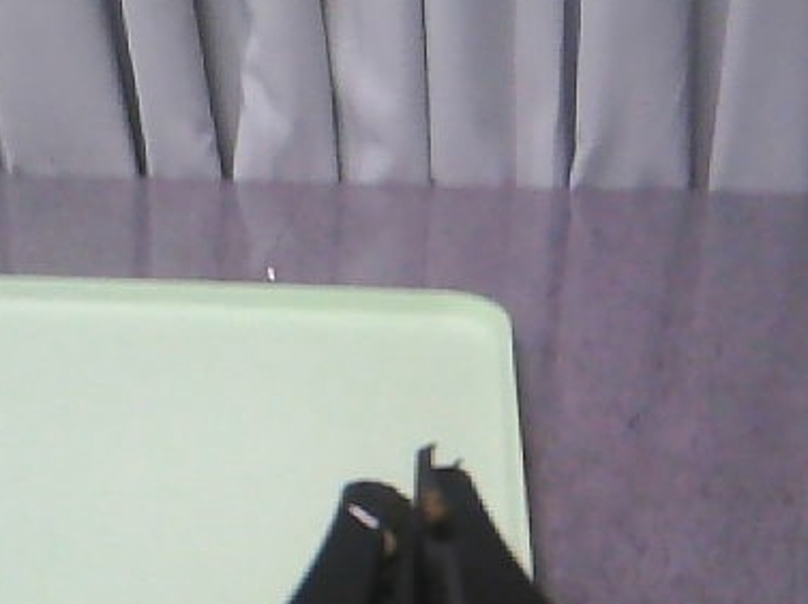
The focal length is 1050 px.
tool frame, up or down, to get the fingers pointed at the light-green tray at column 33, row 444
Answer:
down
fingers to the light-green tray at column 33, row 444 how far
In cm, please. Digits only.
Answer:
32.9
